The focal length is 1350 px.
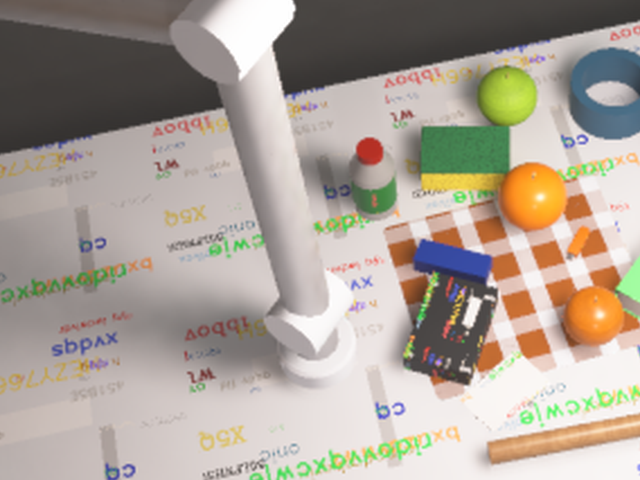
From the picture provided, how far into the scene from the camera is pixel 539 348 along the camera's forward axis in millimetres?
1465

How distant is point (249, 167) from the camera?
3.807ft

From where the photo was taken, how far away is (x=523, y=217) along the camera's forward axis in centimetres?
150.0

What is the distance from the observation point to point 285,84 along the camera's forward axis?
195.7 centimetres

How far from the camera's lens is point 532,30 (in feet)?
6.42

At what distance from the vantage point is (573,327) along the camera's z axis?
1.43 metres

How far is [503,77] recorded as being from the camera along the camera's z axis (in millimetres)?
1584

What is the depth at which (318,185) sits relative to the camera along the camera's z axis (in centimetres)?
161.1

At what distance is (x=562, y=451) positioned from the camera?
1389 mm
